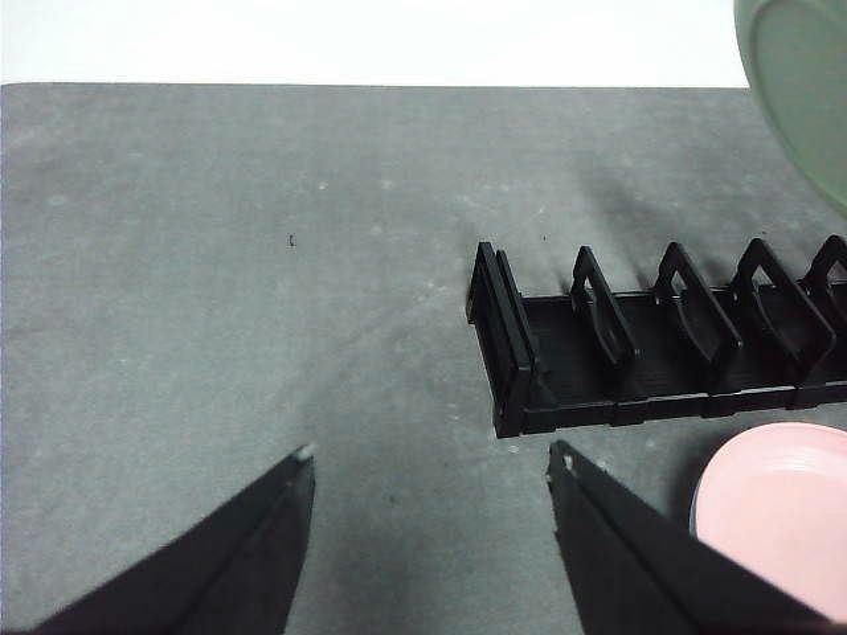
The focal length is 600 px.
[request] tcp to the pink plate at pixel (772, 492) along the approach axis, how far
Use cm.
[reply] Around 23.3 centimetres to go.
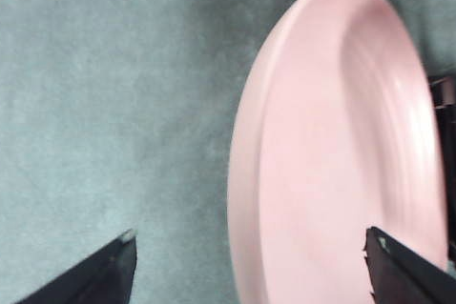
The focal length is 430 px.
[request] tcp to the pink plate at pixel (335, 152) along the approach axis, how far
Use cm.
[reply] Around 11.9 centimetres to go.
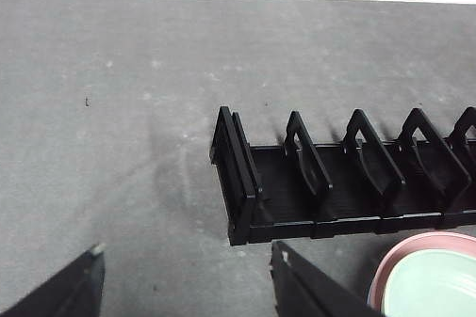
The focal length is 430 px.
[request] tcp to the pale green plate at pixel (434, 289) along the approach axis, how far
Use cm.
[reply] Around 23.0 centimetres to go.
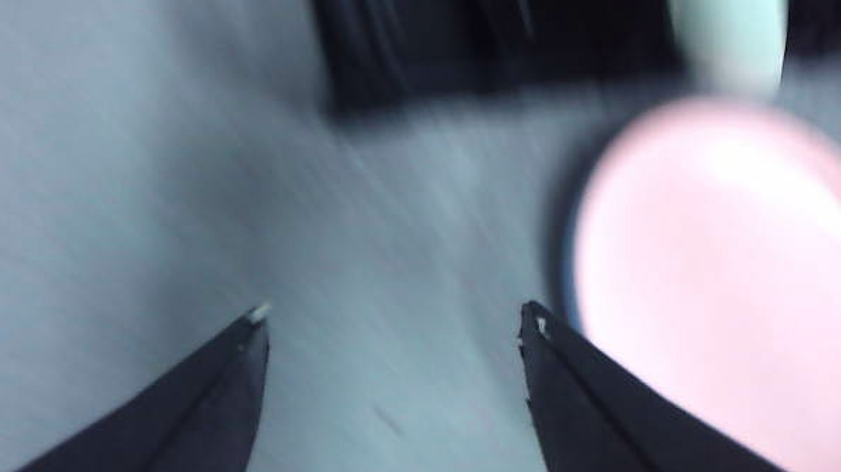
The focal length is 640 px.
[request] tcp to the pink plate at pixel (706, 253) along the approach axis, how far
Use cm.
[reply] Around 19.7 centimetres to go.
